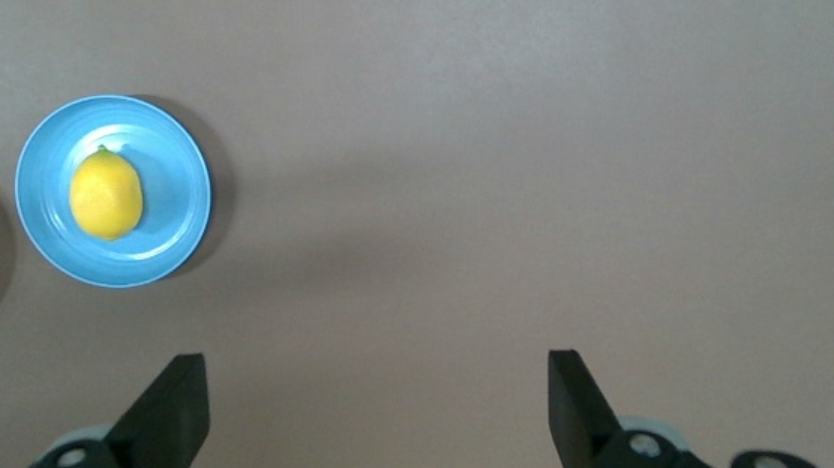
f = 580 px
Input: Quick check: width of the yellow lemon?
Output: 0.076 m
Input: Give an estimate of the distance between the yellow lemon located at column 104, row 194 and the blue plate located at column 174, row 219.
Output: 0.077 m
Input: In this picture, how far from the camera is the blue plate?
Output: 0.601 m
